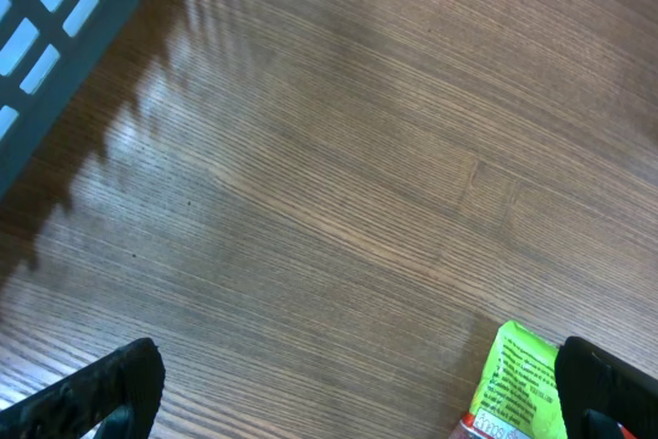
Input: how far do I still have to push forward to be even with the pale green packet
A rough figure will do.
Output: 4 in
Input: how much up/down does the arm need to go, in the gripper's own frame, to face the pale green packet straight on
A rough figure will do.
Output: down 6 in
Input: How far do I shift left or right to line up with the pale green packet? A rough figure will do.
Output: right 4 in
